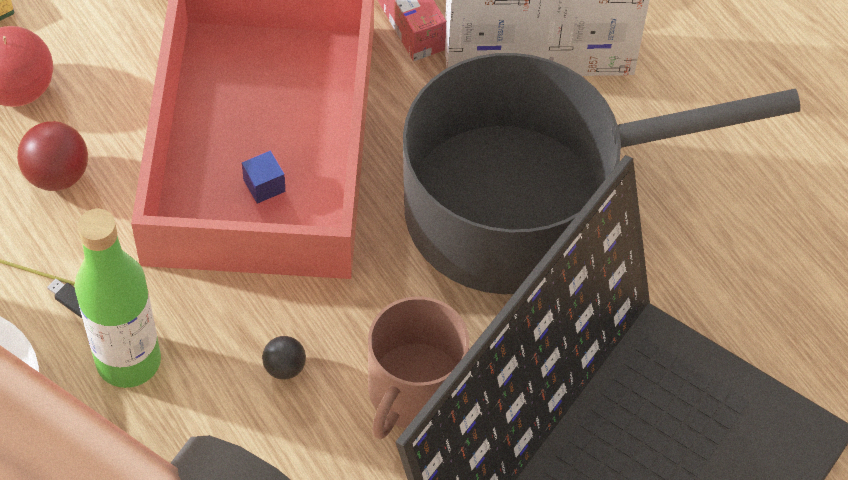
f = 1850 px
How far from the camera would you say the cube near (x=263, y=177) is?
about 176 centimetres
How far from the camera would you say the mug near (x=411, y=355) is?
about 170 centimetres
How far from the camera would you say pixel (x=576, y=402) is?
about 167 centimetres
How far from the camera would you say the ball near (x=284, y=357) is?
about 166 centimetres
